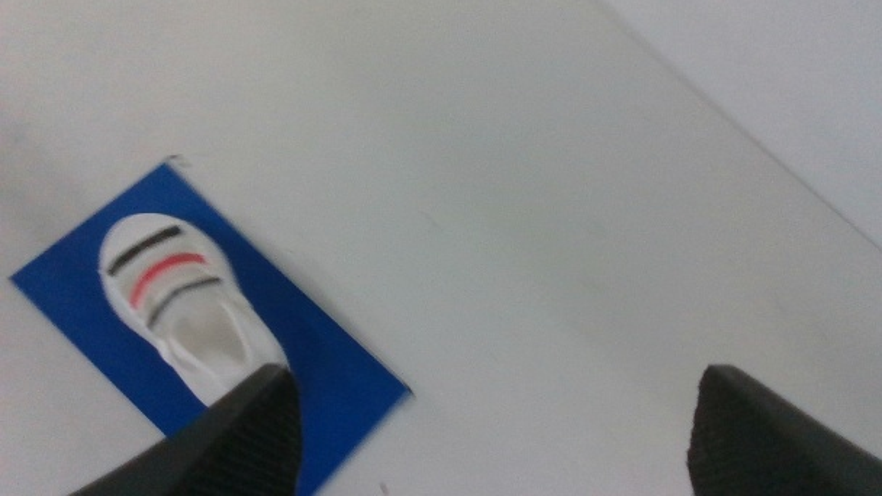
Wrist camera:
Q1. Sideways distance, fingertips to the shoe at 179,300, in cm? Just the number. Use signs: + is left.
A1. 15

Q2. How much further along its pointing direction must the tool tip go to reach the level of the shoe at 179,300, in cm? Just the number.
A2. 19

